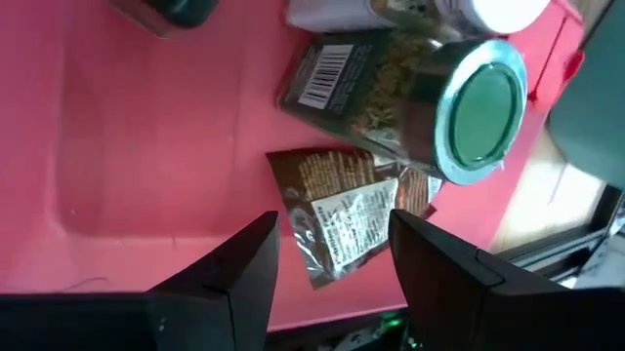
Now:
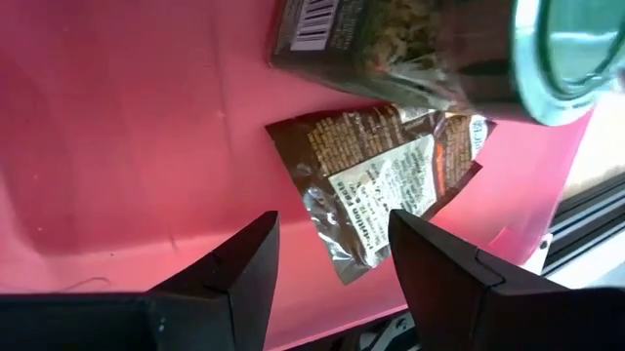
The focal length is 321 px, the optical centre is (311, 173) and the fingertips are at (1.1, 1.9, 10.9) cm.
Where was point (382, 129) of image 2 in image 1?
[358, 168]
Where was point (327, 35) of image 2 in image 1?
[327, 100]
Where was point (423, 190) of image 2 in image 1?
[385, 222]
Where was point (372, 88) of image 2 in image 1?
[354, 140]
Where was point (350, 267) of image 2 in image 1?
[320, 276]
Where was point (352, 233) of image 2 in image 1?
[325, 249]
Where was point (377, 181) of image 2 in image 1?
[349, 210]
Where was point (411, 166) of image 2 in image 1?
[378, 201]
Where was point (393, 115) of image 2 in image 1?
[368, 159]
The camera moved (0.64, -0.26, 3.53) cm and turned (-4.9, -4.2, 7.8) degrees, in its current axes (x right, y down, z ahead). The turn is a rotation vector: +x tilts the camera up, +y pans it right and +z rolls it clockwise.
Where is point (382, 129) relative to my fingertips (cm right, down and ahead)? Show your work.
Same point in image 1: (358, 168)
Lens distortion: small
Without the rotation = (358, 168) rotated by (4.9, 4.2, -7.8) degrees = (380, 132)
Parallax in y = 132 − 129 = 3 px, too small to triangulate
Depth ≈ 16.2 cm
Right of the camera = (x − centre x) × depth ÷ focal length = (382 − 311) × 16.2 ÷ 321 = 3.6 cm
Down from the camera = (y − centre y) × depth ÷ focal length = (129 − 173) × 16.2 ÷ 321 = -2.2 cm
Offset = (right, down, depth) − fingertips = (3.6, -2.2, 16.2) − (1.1, 1.9, 10.9) = (2.5, -4.1, 5.3) cm
Between the fingers? no
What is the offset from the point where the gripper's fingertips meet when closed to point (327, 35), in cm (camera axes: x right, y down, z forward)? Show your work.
Same point in image 1: (327, 100)
Lens distortion: small
Without the rotation = (327, 100) rotated by (4.9, 4.2, -7.8) degrees = (339, 67)
Parallax in y = 67 − 35 = 32 px
Pixels from centre = 67 − 173 = -106 px
Depth = (focal length × move down − pixels from centre × move ahead) ÷ parallax = (321 × (-0.26) − (-106) × 3.53) ÷ 32 = (-83.46 − (-374.18)) ÷ 32 = 290.72 ÷ 32 = 9.1 cm
Right of the camera = (x − centre x) × depth ÷ focal length = (327 − 311) × 9.1 ÷ 321 = 0.5 cm
Down from the camera = (y − centre y) × depth ÷ focal length = (35 − 173) × 9.1 ÷ 321 = -3.9 cm
Offset = (right, down, depth) − fingertips = (0.5, -3.9, 9.1) − (1.1, 1.9, 10.9) = (-0.6, -5.8, -1.8) cm
Between the fingers? no
